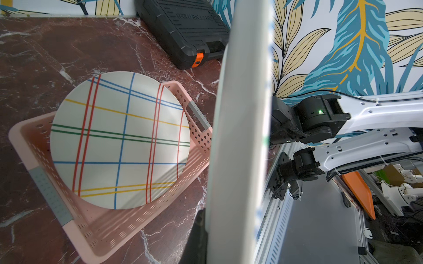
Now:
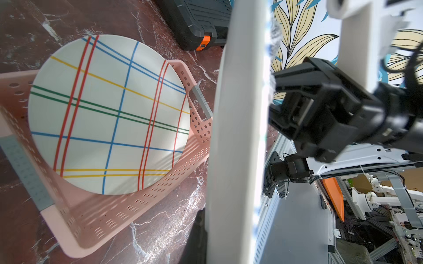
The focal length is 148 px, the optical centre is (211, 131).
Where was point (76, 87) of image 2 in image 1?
[86, 120]
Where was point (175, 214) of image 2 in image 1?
[183, 223]
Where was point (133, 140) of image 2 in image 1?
[138, 158]
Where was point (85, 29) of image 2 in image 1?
[93, 69]
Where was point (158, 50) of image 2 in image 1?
[157, 74]
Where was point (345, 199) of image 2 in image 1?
[374, 194]
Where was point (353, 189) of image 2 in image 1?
[383, 182]
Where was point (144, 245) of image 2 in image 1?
[155, 254]
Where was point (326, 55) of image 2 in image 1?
[322, 48]
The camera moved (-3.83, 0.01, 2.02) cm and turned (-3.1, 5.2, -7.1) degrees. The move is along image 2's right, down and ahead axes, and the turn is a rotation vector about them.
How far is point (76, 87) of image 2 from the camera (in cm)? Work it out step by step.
Match in image 1: (86, 120)
Lens distortion: small
Without the rotation = (86, 120) rotated by (3.1, -5.2, 7.1) degrees = (63, 93)
Parallax in x = 63 - 76 = -13 px
Pixels from centre = 63 - 211 = -148 px
Depth = (focal length * move right - pixels from centre * move ahead) / parallax = (148 * (-3.83) - (-148) * 2.02) / (-13) = (-566.84 - (-298.96)) / (-13) = -267.88 / (-13) = 20.6 cm
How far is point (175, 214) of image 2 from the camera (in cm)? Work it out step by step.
Match in image 1: (183, 223)
Lens distortion: small, but non-square pixels can throw off triangulation
Depth by eye ~ 31.2 cm
